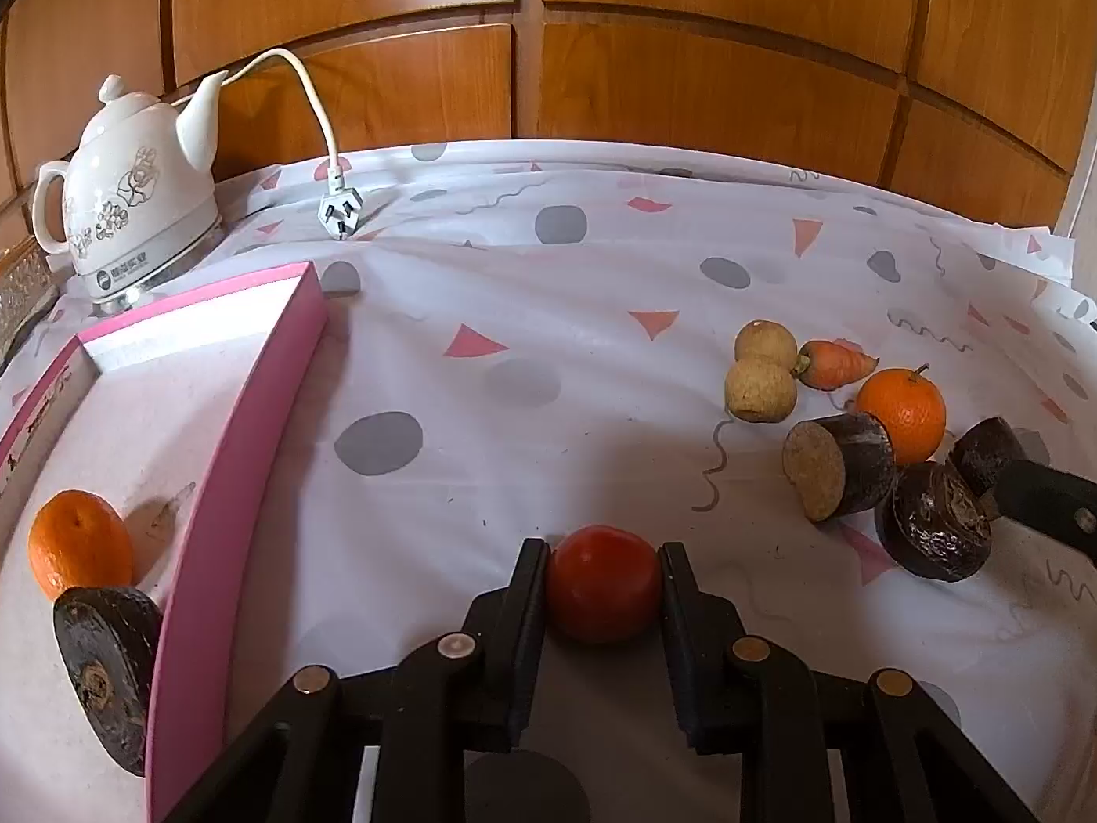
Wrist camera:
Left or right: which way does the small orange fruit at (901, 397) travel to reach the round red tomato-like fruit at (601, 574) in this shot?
left

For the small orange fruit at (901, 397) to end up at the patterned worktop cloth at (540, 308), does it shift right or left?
left

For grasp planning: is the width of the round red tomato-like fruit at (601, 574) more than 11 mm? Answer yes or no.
yes

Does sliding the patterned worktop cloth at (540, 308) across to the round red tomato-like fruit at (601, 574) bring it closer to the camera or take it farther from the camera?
closer

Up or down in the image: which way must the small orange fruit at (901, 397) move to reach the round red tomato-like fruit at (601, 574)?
down

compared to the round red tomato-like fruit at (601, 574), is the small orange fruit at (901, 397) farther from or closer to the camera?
farther

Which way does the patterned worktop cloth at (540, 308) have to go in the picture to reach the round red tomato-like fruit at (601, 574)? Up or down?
down

